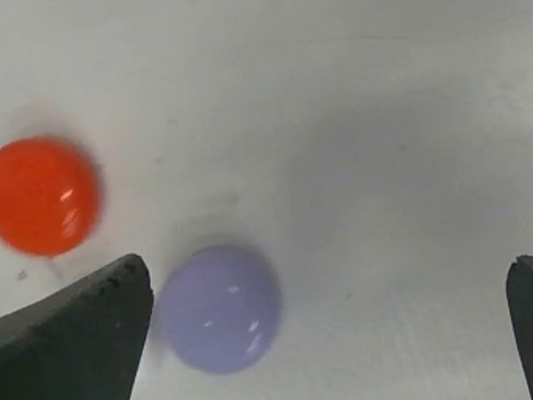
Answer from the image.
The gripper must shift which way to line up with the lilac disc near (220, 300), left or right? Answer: left
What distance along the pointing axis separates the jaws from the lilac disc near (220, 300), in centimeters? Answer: 3.6 centimeters
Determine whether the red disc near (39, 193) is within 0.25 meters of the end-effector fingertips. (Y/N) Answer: Y
